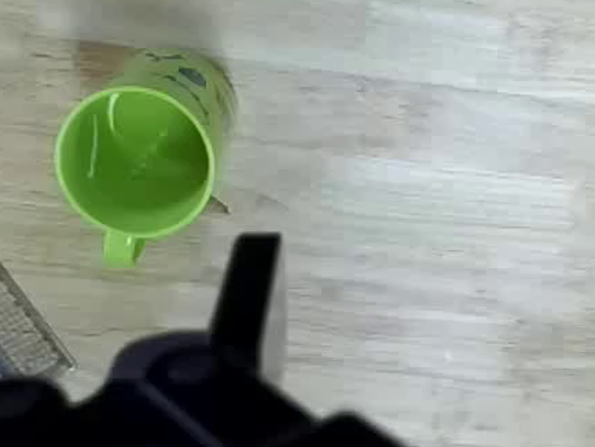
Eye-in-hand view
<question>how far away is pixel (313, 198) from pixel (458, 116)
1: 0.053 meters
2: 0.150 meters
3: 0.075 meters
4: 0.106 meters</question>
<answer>4</answer>
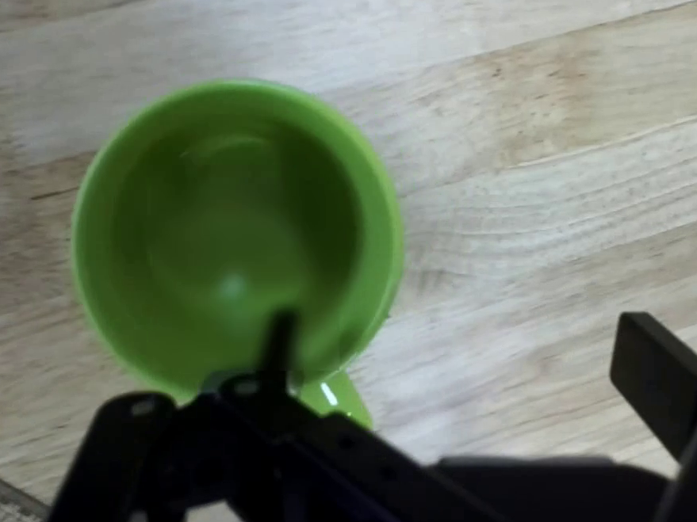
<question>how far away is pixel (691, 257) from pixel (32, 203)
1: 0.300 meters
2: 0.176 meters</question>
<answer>1</answer>
